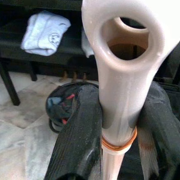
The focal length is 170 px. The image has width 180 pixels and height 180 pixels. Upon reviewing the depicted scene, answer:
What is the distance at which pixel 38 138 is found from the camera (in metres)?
0.941

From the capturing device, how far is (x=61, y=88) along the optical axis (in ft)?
2.676

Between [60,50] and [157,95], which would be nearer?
[157,95]

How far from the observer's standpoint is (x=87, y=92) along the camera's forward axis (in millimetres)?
93

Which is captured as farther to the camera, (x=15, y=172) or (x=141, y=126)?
(x=15, y=172)

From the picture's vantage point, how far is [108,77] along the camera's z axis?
65mm

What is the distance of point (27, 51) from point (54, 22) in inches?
6.94

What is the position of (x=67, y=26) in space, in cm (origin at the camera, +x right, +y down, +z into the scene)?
(-10.4, -30.2, 82.4)

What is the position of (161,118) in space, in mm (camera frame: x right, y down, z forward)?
(28, 11, 66)

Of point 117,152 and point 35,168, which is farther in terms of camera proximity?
point 35,168

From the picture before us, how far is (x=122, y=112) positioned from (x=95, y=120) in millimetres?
13

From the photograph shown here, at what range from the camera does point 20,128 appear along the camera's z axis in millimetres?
991

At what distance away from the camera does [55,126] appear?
0.733 metres

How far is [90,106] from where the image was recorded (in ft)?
0.264

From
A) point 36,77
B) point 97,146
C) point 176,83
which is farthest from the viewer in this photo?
point 36,77

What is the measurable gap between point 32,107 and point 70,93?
0.421 m

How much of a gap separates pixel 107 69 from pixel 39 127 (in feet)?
3.267

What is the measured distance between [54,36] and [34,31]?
87 millimetres

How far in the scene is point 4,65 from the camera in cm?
94.0

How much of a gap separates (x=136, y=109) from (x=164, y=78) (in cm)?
106.9

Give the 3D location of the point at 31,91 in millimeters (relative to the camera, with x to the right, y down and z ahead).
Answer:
(-390, 12, 1205)

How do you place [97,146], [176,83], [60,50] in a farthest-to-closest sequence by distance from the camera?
1. [176,83]
2. [60,50]
3. [97,146]

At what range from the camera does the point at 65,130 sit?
6.9 cm
